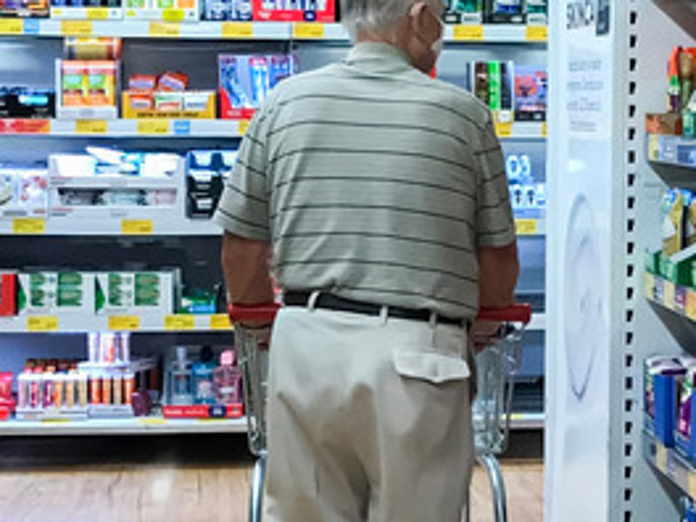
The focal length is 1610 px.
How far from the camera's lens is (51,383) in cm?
646

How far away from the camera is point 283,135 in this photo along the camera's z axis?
3.17 metres

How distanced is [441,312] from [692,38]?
1146mm

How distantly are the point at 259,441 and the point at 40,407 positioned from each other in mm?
3092

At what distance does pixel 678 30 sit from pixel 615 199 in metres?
0.41

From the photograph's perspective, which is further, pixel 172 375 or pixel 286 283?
pixel 172 375

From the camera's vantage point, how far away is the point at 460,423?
3197 millimetres

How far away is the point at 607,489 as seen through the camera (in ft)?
13.1

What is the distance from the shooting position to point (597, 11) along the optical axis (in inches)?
159

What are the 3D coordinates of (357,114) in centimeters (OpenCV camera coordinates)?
(2, -28, 312)

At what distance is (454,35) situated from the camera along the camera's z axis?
21.2 feet

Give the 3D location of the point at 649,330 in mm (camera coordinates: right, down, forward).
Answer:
(708, 166, 3941)

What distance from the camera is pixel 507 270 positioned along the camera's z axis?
3315 mm

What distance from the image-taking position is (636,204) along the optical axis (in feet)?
12.8

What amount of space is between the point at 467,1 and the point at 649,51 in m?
2.83

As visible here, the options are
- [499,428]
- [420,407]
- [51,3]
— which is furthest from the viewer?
[51,3]

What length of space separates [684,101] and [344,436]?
117 cm

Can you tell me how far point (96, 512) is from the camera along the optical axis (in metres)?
5.70

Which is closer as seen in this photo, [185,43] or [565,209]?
[565,209]

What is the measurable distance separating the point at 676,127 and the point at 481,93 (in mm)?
2911

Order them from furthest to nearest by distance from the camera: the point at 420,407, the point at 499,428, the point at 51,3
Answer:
the point at 51,3 → the point at 499,428 → the point at 420,407

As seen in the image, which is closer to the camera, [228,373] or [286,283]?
[286,283]

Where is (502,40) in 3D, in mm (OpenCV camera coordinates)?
(606, -879, 6575)
